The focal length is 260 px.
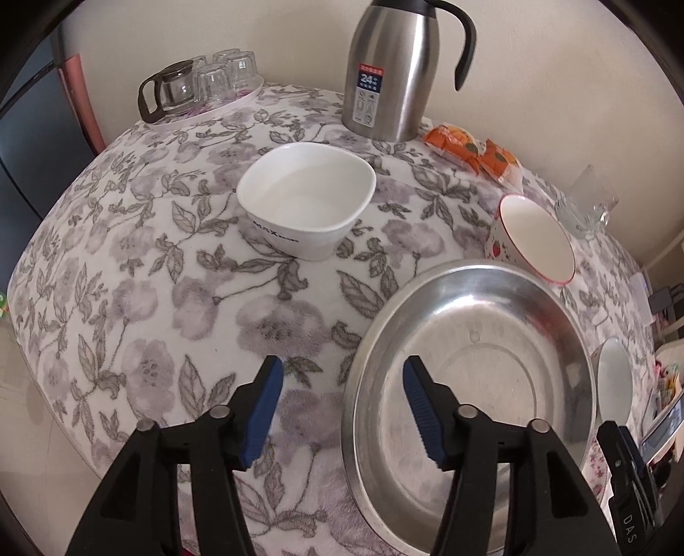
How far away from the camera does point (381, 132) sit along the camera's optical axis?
13.01 inches

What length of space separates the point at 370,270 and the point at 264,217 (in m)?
0.109

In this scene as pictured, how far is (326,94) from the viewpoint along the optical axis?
1.360ft

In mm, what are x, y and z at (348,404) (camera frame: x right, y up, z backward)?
(4, -61, -136)

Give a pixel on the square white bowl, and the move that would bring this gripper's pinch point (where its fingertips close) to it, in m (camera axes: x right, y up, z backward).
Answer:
(305, 199), offset (-0.038, 0.138, -0.140)

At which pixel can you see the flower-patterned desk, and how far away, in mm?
(171, 278), 220 mm

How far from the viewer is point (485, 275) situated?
0.187m

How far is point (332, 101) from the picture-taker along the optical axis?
398mm

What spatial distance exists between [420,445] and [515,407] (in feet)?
0.302

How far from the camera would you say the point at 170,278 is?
220 millimetres

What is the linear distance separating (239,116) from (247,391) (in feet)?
1.519

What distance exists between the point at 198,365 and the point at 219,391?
2.9cm

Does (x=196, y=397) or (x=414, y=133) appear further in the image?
(x=414, y=133)

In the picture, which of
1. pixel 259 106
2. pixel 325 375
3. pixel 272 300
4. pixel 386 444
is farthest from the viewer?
pixel 259 106

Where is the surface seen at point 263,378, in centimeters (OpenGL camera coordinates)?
(-2.9, -3.2, -9.2)

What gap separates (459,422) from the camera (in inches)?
2.69

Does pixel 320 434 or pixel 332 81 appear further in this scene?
pixel 332 81

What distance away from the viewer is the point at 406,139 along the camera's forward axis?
0.348 metres

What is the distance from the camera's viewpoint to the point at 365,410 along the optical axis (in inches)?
5.75

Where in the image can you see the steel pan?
(470, 368)
